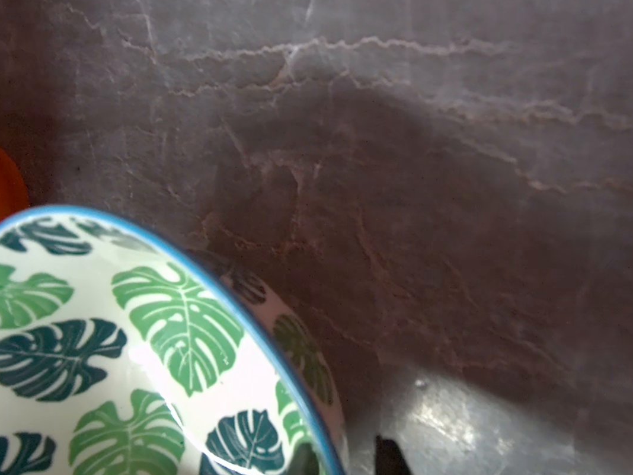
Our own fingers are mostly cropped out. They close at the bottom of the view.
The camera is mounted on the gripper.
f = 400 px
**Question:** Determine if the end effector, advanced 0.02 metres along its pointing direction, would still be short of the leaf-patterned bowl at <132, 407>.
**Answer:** yes

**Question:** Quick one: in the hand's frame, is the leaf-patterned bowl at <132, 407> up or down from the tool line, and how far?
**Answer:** Move 2.4 centimetres down.

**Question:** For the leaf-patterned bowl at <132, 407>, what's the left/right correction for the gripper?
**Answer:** It's 7.4 centimetres left.

